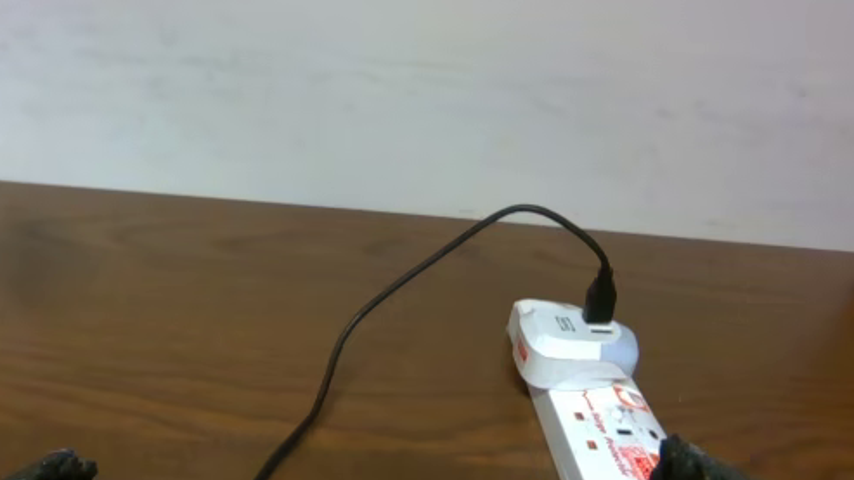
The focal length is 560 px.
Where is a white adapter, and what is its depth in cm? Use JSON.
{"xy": [575, 357], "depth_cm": 32.4}
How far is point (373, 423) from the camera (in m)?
0.339
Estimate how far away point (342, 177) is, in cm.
60.0
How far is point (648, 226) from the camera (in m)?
0.617
